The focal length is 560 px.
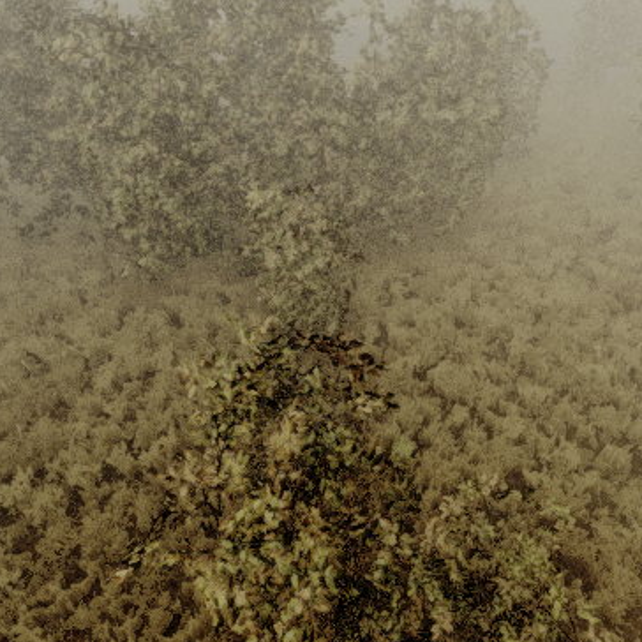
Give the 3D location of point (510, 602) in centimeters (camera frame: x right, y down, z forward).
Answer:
(145, 211, 428)

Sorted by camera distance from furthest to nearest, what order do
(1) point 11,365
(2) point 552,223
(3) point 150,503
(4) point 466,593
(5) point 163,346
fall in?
(2) point 552,223 > (1) point 11,365 > (5) point 163,346 > (3) point 150,503 > (4) point 466,593

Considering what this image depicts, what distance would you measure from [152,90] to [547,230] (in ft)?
30.0

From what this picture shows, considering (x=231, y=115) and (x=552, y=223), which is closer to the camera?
(x=231, y=115)

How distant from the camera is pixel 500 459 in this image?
27.1 ft

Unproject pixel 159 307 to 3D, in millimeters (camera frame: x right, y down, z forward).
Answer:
(-3297, -333, 12344)

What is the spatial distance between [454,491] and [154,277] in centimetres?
755

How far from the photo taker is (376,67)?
465 inches

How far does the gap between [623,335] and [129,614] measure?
8.72 m

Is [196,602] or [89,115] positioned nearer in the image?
[196,602]

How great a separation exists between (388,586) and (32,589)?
16.7 feet

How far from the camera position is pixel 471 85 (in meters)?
11.1

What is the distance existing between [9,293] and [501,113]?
1127cm

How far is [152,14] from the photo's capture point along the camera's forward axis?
992 centimetres

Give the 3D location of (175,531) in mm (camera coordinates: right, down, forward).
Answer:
(-1866, 2758, 8018)

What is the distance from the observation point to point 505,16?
1077 cm

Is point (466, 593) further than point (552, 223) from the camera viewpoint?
No

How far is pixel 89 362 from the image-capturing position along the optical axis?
37.3 feet

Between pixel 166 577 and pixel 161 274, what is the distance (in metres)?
6.15

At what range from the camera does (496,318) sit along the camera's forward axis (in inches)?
414

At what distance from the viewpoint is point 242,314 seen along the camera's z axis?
12.0 metres

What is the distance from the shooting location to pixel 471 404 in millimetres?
9029

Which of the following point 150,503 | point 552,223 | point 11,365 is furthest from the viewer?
point 552,223
